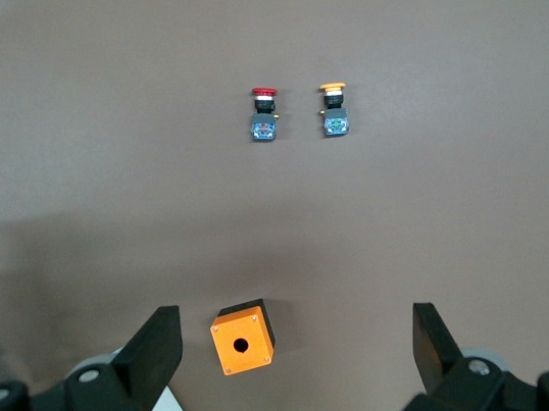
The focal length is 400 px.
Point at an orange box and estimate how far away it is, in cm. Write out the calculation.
Pixel: (242, 331)
Edges: (234, 306), (252, 368)
Size in pixels = sqrt((252 - 234)^2 + (368 - 306)^2) = 65 px
Physical size ≈ 9.3 cm
Distance from the camera = focal length * physical size / size in pixels = 400 * 9.3 / 65 = 57.2 cm
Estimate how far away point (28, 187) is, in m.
0.614
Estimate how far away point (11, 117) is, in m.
0.608
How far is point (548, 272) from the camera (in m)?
0.634
